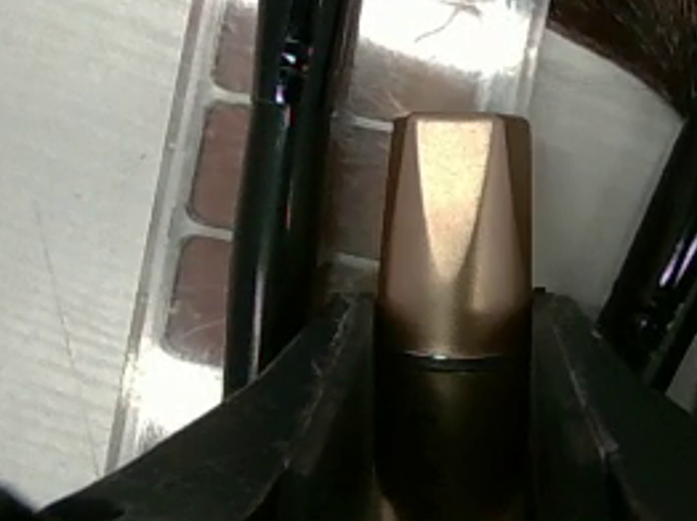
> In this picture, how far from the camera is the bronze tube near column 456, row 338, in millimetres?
Somewhere near 138 millimetres.
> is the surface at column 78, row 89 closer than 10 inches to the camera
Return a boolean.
True
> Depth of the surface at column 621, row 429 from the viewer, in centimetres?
It's about 9.2 centimetres away.
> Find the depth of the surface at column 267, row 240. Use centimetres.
15.2 centimetres.
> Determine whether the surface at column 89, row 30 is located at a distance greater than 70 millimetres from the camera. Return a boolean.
True
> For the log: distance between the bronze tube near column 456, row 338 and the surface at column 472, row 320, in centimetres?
Around 0.3 centimetres, point to point.
